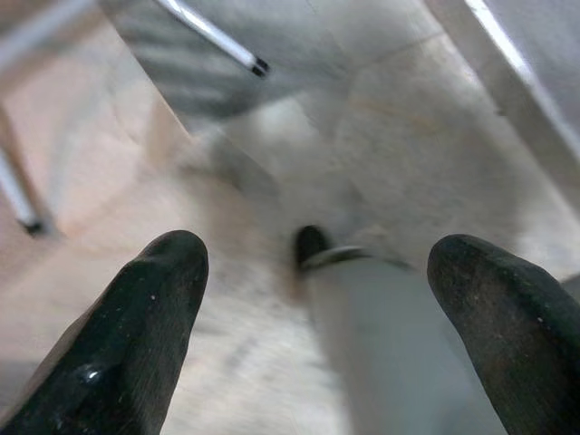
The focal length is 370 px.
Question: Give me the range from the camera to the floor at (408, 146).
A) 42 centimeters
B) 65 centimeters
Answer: B) 65 centimeters

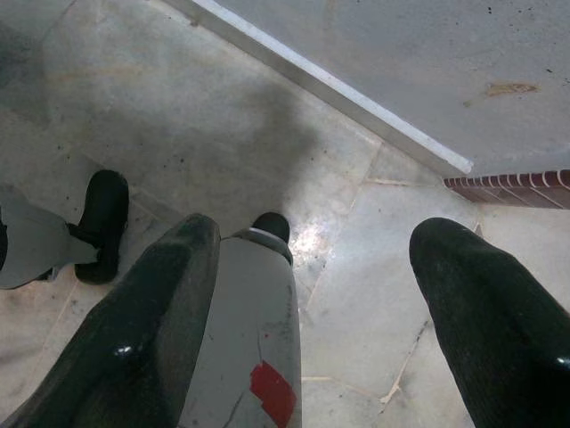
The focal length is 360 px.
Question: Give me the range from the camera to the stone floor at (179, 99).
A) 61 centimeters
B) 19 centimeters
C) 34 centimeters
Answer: A) 61 centimeters

